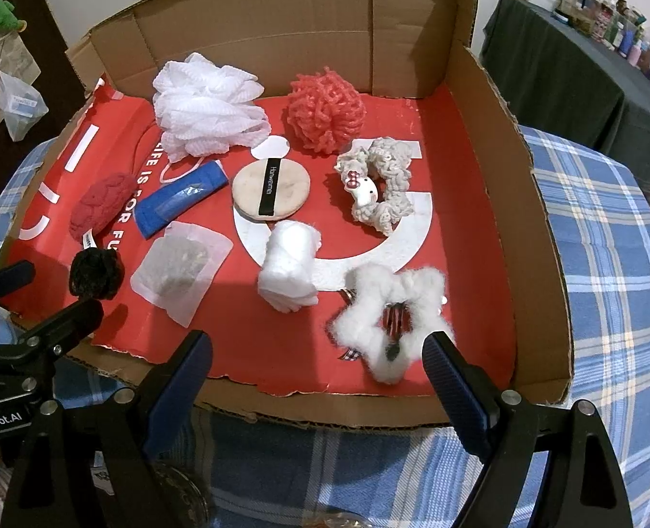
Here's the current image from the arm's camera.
**Question:** How far into the scene is the spot at pixel <206, 454>, counting from the camera, in millimeters?
**Answer:** The spot at pixel <206, 454> sits about 131 mm away.

**Question:** If you measured from the camera, how much farther would the spot at pixel <153, 336> be than the spot at pixel <381, 481>, in millimeters?
**Answer:** The gap is 34 mm.

**Question:** Is the spot at pixel <510, 140> farther from the camera than the spot at pixel <516, 81>, or is it the other way around?
**Answer:** It would be the spot at pixel <516, 81>.

**Question:** What distance is there between the spot at pixel <381, 481> and the spot at pixel <516, 81>, in millimeters?
**Answer:** They're about 1007 mm apart.

**Question:** Give me the range from the camera to the spot at pixel <328, 112>. Give it in millimeters.
**Answer:** 176 mm from the camera.

**Question:** Can you measure the spot at pixel <510, 140> to the spot at pixel <153, 336>, in millimeters?
**Answer:** Straight line: 231 mm.

**Question:** what is distance of the spot at pixel <487, 389> to the camera
Give it in millimeters.
**Answer:** Close to 72 mm.

